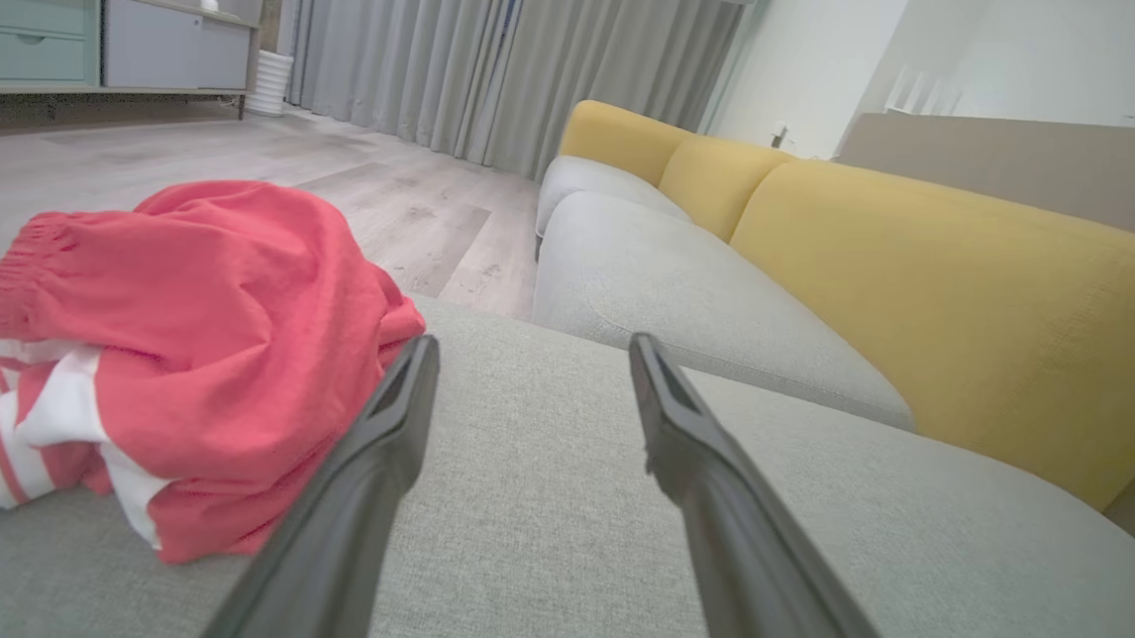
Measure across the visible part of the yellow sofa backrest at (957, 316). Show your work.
Physical span ≈ 39.3 cm
Edges: (915, 417), (1007, 202)
Span in the image = √((1007 - 915)² + (417 - 202)²) = 234 px
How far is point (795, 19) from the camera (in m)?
2.413
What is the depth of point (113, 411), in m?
0.155
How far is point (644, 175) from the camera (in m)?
2.775
